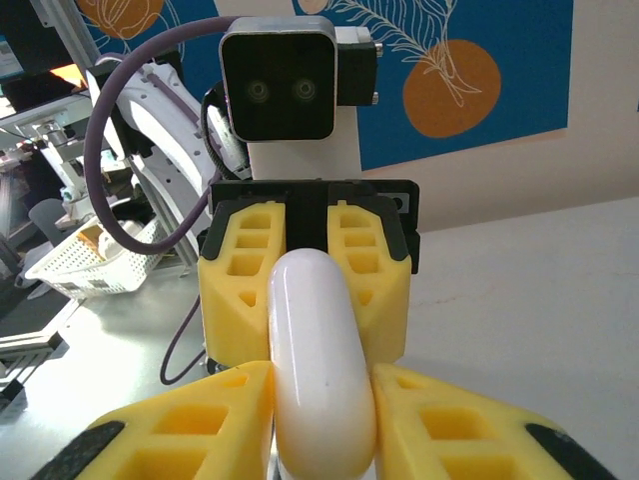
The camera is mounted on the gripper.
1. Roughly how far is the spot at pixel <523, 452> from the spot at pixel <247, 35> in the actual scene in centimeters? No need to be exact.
14 centimeters.
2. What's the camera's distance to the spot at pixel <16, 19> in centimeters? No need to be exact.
70 centimeters.
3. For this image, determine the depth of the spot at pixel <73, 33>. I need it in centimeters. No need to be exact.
65 centimeters.
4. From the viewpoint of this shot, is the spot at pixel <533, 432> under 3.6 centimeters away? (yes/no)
No.
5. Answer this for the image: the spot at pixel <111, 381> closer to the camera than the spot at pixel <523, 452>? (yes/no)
No.
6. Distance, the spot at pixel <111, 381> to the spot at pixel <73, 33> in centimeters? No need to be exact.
58 centimeters.
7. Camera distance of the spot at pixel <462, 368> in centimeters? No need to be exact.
49 centimeters.
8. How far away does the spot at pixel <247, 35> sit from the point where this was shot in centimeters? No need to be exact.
13 centimeters.
